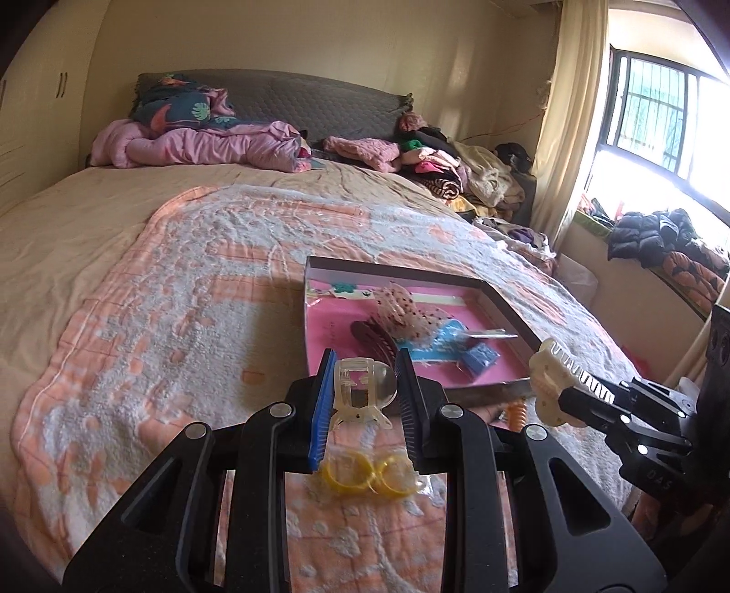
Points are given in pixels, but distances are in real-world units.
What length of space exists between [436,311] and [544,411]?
0.692ft

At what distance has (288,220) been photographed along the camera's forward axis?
1.883 feet

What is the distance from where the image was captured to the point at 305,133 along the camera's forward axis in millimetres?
1709

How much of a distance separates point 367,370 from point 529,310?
1.589ft

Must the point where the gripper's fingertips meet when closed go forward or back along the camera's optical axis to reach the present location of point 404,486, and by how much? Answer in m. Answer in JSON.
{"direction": "forward", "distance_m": 0.036}

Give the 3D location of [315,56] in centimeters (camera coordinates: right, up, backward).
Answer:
(-37.6, 178.2, -156.7)

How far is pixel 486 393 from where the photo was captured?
0.242 m

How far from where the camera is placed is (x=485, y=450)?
0.188 feet

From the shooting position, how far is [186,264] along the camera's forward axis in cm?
35.1

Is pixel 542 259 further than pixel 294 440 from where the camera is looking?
Yes

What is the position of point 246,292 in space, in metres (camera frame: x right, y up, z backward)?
(-0.147, -0.002, -0.331)

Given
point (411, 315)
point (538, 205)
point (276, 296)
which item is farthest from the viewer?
point (538, 205)

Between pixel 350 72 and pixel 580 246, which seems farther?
pixel 350 72

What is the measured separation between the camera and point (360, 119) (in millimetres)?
1766

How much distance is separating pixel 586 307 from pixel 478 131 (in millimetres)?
1854

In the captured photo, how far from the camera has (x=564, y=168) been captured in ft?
4.498

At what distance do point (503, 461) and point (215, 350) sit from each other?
0.257 m

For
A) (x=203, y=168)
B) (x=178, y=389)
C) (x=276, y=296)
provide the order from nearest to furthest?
(x=178, y=389) < (x=276, y=296) < (x=203, y=168)

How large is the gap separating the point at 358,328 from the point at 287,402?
0.680 feet

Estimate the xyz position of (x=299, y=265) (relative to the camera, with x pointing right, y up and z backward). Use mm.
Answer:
(-98, 39, -422)

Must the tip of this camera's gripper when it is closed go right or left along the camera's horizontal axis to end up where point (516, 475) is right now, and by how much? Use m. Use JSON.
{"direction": "right", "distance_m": 0.041}

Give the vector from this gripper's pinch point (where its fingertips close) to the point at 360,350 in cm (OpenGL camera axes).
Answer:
(-0.4, -2.8, -16.3)

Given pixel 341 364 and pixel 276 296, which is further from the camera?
pixel 276 296

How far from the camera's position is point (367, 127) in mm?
1797

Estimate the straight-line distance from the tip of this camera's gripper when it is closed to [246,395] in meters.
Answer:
0.138

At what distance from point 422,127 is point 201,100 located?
1.500 metres

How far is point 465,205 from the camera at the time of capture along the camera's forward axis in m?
1.659
